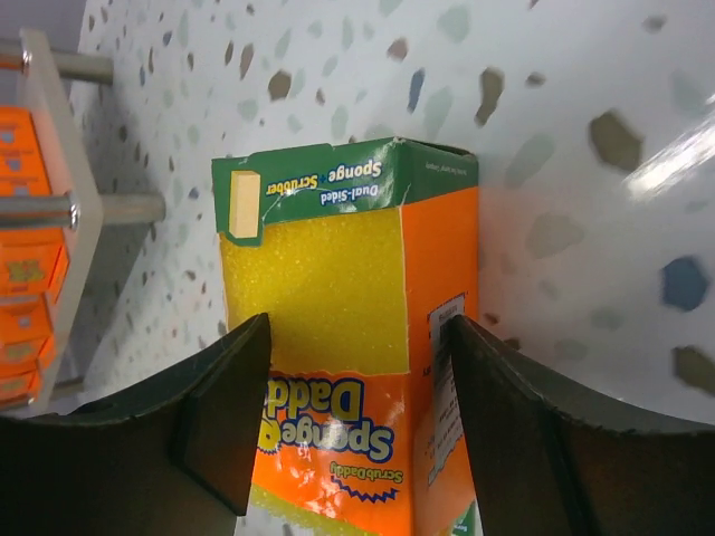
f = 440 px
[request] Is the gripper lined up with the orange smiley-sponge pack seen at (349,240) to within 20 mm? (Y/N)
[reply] N
